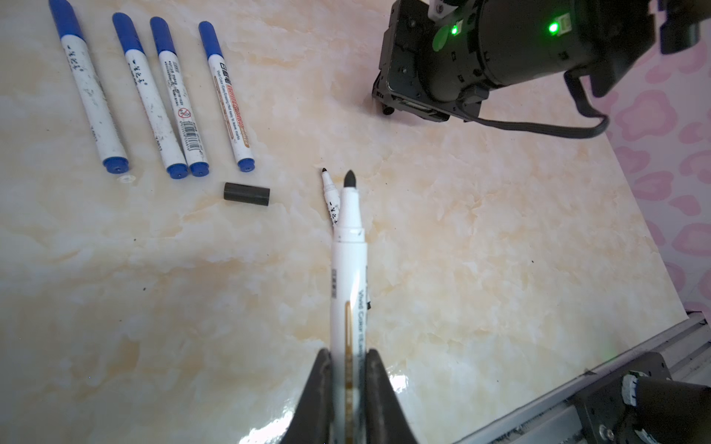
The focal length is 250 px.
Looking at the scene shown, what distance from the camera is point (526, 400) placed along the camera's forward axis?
0.834 feet

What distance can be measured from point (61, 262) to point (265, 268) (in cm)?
12.2

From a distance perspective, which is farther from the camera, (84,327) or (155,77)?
(155,77)

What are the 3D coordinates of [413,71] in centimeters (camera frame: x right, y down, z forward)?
(5.3, -11.2, 19.9)

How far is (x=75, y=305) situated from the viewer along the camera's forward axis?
15.2 cm

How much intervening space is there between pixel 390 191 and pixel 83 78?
0.258 meters

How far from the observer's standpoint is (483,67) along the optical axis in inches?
6.08

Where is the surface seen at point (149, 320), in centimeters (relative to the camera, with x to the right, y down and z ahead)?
(-12.9, 6.1, 16.3)

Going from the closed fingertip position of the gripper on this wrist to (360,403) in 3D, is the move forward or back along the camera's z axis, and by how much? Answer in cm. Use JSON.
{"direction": "back", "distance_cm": 2.7}

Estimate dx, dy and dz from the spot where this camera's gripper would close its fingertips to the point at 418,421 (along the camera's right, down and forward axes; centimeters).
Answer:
(6.1, 10.6, 11.4)

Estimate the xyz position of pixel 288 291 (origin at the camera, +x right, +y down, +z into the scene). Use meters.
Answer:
(-0.046, 0.053, 0.199)

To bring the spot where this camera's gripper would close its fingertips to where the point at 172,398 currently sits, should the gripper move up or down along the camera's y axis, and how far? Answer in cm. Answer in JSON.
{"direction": "down", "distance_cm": 5.3}

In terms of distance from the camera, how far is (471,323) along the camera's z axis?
255 mm

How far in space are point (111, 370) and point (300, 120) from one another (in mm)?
226

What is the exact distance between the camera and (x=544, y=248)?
1.093 feet

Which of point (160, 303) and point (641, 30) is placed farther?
point (160, 303)

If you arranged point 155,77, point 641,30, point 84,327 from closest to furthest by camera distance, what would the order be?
point 641,30 → point 84,327 → point 155,77

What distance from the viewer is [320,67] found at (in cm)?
27.8

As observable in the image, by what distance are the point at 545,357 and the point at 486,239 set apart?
0.447 ft

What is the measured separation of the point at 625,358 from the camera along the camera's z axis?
327mm

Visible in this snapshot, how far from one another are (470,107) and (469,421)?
26.6cm

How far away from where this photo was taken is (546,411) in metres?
0.258

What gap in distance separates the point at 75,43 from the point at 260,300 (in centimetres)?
22.1

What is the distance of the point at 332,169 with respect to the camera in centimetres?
24.6

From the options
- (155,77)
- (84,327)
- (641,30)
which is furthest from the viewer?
(155,77)

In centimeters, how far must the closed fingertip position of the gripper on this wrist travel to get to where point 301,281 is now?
11.7

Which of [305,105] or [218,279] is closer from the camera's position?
[218,279]
